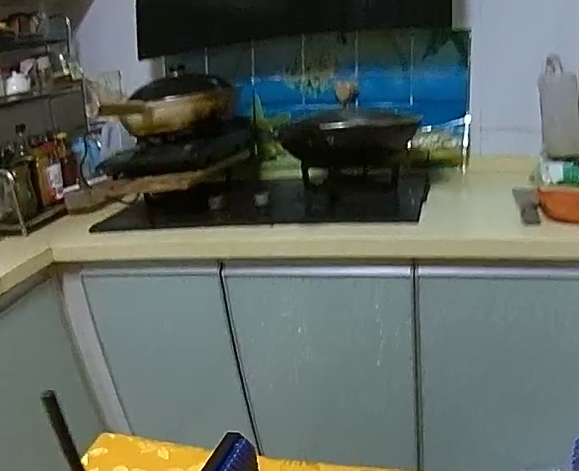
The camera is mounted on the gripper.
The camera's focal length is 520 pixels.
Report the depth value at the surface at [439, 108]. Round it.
approximately 129 cm

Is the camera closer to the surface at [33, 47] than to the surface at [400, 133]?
no

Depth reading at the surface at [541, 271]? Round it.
approximately 79 cm

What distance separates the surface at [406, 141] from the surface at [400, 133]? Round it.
approximately 4 cm

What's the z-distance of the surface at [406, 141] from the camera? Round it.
approximately 105 cm

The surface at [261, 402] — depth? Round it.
approximately 105 cm

